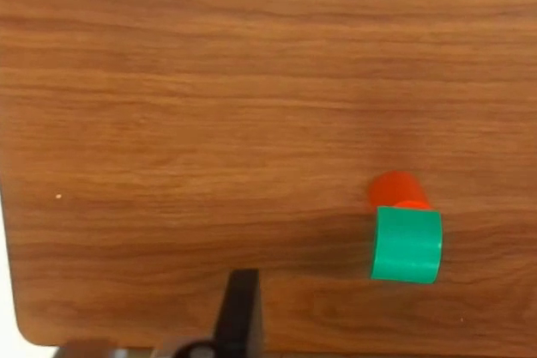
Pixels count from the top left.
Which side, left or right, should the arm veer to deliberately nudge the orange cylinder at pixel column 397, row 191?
right
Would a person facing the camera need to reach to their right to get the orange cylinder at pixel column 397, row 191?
no
